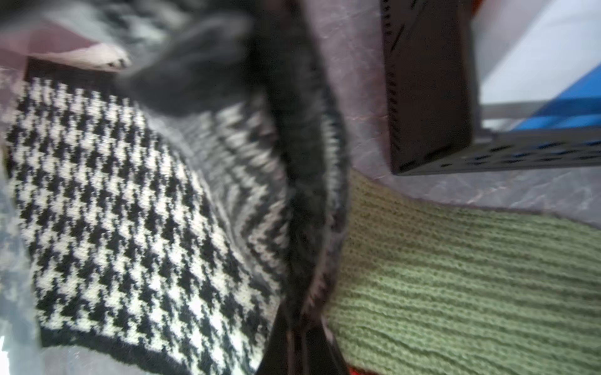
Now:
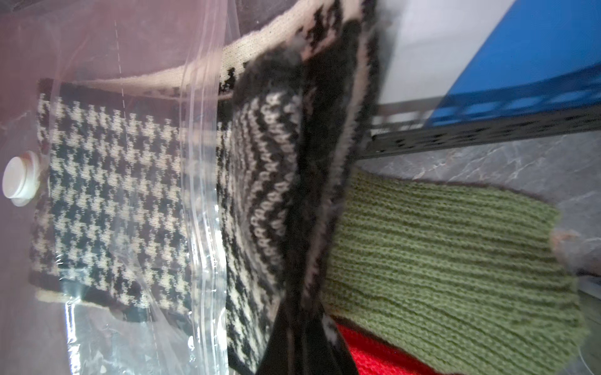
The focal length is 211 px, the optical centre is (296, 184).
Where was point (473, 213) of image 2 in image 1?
[531, 244]
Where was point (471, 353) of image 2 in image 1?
out of view
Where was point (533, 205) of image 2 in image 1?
[597, 238]
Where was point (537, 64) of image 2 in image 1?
out of view
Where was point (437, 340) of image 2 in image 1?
out of view
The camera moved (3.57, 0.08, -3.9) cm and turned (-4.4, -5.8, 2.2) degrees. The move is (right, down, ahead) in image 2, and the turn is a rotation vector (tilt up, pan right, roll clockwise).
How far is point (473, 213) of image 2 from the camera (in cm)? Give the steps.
Same point in image 1: (531, 244)
Lens distortion: small
Corrected for the turn = (531, 244) rotated by (4.4, 5.8, -2.2) degrees = (582, 223)
Shift in x = 582 - 473 = 109 px
Pixels from centre = 582 - 296 = 286 px
Depth = (focal length * move right - pixels from centre * move ahead) / shift = (211 * 3.57 - 286 * (-3.9)) / 109 = (753.27 - (-1115.4)) / 109 = 1868.67 / 109 = 17.1 cm
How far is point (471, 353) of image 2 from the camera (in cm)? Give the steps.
Same point in image 1: out of view, so can't triangulate
Depth: about 15.6 cm
